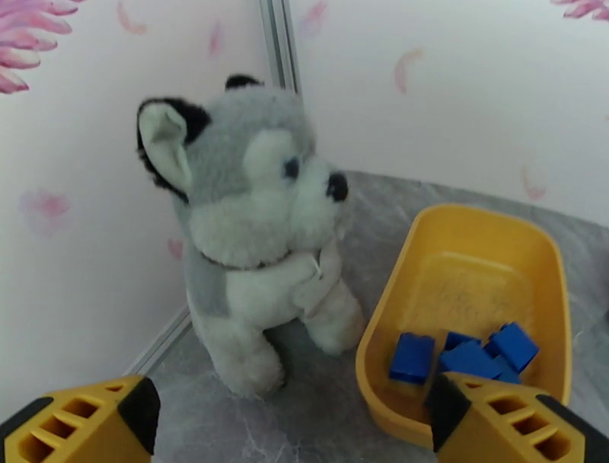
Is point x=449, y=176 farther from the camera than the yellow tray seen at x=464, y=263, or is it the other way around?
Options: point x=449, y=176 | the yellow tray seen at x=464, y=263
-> point x=449, y=176
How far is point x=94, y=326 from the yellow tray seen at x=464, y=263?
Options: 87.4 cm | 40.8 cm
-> 40.8 cm
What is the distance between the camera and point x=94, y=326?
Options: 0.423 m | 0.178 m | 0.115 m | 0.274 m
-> 0.274 m
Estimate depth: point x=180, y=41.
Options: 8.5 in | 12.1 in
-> 12.1 in
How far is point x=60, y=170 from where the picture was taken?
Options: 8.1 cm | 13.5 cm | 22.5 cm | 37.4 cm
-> 22.5 cm
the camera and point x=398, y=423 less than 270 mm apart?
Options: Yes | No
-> Yes
